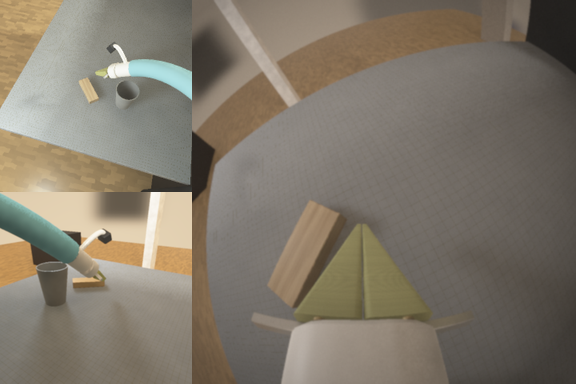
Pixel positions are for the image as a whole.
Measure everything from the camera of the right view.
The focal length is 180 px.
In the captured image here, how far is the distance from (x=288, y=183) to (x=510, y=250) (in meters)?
0.295

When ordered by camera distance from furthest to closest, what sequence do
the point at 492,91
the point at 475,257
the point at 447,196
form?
the point at 492,91 → the point at 447,196 → the point at 475,257

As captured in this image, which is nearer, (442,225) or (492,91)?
(442,225)

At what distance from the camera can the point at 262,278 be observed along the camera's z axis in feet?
0.584

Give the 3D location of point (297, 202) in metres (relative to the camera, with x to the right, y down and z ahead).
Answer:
(-0.113, 0.013, 0.217)

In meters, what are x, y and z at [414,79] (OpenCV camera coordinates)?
(0.063, -0.212, 0.287)

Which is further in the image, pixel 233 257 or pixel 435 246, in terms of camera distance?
pixel 233 257

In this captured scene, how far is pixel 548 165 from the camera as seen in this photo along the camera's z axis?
17.5 centimetres

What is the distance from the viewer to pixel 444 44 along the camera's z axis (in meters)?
1.641

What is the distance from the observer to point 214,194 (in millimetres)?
269

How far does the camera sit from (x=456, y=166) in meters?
0.199

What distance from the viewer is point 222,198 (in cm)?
25.5

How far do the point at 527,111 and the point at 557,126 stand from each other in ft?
0.220

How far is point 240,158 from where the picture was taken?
29.3 centimetres

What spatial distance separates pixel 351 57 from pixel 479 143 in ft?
7.646

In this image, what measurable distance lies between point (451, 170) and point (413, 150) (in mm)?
54

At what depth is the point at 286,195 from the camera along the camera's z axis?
0.225 m
